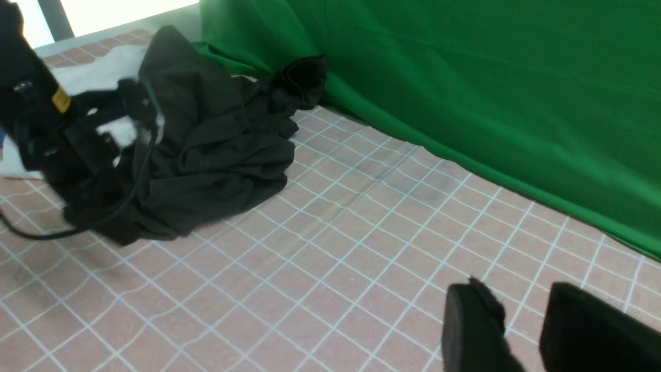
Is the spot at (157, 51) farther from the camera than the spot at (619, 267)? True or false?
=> true
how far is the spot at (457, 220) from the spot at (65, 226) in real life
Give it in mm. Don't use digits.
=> four hundred ninety-six millimetres
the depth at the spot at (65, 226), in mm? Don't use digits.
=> five hundred eighty-four millimetres
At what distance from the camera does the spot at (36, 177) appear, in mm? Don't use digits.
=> six hundred forty-four millimetres
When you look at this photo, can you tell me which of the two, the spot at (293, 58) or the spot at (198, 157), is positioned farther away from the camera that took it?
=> the spot at (293, 58)
